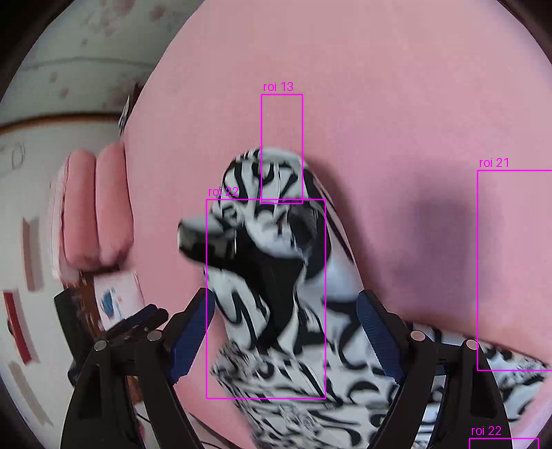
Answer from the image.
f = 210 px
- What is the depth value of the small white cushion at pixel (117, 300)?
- 87.2 cm
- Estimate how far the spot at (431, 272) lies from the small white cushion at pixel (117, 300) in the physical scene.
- 130.6 cm
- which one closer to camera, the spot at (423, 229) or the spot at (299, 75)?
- the spot at (423, 229)
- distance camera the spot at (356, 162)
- 21.1 cm
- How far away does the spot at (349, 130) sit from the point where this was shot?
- 20.9 cm
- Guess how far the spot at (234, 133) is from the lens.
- 32.5 cm
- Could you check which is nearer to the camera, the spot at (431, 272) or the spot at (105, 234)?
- the spot at (431, 272)
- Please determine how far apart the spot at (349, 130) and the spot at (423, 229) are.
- 13.5 cm
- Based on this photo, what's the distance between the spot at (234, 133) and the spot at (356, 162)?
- 22.1 cm
